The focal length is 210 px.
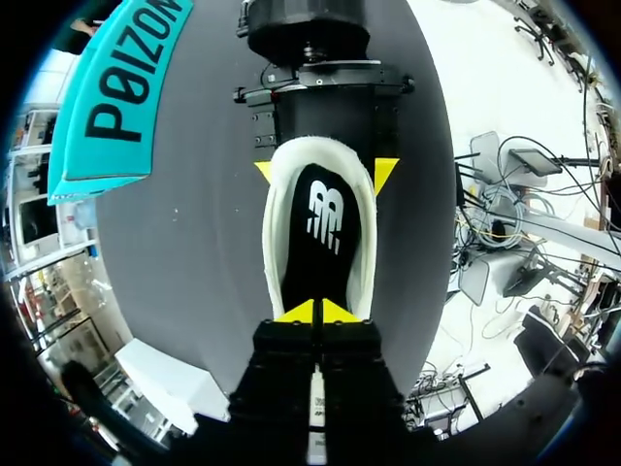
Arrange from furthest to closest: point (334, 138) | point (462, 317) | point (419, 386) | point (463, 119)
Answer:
point (419, 386) → point (462, 317) → point (463, 119) → point (334, 138)

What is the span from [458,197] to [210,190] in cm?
95.0

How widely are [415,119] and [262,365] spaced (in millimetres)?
245

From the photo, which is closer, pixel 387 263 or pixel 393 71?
pixel 393 71

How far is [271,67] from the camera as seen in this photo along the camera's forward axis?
0.13 metres

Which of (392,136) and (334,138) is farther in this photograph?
(334,138)

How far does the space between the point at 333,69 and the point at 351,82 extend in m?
0.02

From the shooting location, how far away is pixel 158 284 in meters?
0.27

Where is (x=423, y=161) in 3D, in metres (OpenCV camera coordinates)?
(0.117, -0.072, 0.190)

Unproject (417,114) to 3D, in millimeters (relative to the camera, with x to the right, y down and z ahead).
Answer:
(114, -126, 180)

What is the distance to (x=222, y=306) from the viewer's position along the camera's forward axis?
25.2cm

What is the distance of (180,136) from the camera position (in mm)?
214

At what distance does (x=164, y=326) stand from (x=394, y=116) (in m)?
0.48

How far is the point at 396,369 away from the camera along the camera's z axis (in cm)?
24.4

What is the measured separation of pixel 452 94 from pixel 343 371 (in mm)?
1320

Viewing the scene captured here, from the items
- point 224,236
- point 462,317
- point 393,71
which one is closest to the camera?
point 393,71

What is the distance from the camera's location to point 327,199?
16.0 centimetres

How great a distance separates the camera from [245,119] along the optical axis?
0.20 meters

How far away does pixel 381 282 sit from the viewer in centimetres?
21.9

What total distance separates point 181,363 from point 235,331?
8.74 inches

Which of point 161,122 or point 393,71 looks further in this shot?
point 161,122

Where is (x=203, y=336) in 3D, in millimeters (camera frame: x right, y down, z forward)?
(-189, 183, 274)

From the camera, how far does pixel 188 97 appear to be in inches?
7.97
